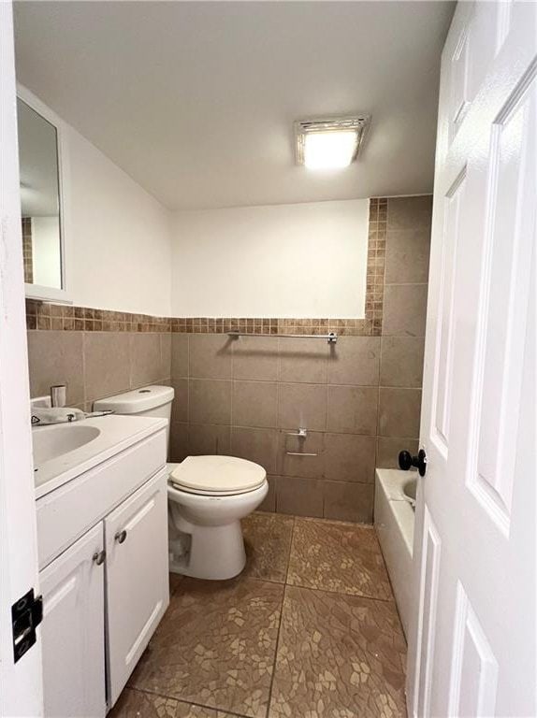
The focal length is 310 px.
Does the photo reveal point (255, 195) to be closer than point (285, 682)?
No

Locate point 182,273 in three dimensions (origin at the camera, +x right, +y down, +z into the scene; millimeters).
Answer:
(-578, -578, 2111)

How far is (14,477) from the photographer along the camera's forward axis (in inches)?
14.0

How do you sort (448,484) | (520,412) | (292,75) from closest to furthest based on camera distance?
(520,412), (448,484), (292,75)

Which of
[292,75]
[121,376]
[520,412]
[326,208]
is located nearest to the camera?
[520,412]

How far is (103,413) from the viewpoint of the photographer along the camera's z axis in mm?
1289

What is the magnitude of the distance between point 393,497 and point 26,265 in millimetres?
1920

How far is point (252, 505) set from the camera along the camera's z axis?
143cm

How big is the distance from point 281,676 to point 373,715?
0.30 meters

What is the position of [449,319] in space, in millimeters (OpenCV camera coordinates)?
(415, -91, 717)

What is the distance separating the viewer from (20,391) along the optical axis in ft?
1.20

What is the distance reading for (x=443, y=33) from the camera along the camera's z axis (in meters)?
0.85

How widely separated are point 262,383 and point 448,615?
149 centimetres

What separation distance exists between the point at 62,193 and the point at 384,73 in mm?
1200

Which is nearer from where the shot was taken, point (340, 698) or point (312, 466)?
point (340, 698)

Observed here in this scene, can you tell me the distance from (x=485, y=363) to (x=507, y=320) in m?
0.10

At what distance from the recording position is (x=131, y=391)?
169 cm

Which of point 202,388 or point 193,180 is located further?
point 202,388

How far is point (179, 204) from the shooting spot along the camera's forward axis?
198cm

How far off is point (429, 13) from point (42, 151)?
128 centimetres

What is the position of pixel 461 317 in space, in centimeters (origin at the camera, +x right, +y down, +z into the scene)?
(39, -8, 64)

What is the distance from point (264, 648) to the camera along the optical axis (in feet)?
3.86

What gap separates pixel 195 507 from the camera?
139 centimetres
